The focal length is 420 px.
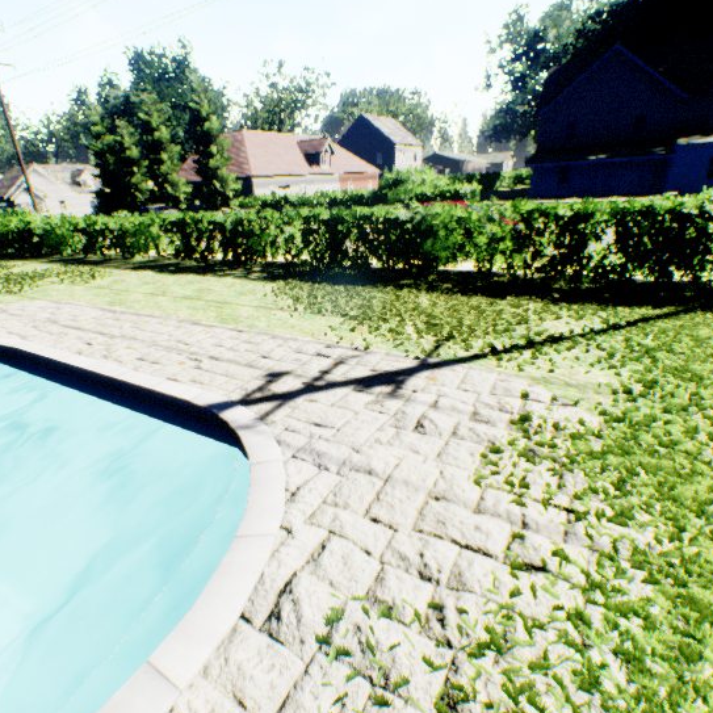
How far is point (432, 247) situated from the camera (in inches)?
430

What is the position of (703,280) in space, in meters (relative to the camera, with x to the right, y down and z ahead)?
(7.40, -1.63, 9.53)

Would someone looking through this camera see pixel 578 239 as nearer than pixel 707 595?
No

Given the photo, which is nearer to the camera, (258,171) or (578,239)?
(578,239)

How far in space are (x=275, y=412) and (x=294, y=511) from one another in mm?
1721

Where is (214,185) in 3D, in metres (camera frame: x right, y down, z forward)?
(-12.35, -14.75, 35.76)

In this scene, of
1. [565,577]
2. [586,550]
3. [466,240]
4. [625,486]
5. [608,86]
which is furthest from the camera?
[608,86]

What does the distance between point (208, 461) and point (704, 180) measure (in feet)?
132

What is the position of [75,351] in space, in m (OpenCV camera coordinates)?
(-5.11, -0.10, 7.31)

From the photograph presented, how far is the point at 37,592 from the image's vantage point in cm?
606

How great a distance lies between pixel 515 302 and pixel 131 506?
851 centimetres

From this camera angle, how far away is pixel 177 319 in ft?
29.1

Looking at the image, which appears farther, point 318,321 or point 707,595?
point 318,321

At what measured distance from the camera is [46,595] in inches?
237

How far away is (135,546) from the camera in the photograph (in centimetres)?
695

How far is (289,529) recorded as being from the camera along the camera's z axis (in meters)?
3.31

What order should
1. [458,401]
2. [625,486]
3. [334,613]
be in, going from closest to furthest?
1. [334,613]
2. [625,486]
3. [458,401]

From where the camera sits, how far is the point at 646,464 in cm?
395

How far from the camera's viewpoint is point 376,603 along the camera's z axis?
2718mm

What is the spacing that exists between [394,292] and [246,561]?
25.5 ft

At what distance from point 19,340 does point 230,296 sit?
14.9 feet

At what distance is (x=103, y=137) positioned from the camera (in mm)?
40068

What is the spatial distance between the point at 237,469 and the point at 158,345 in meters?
3.40
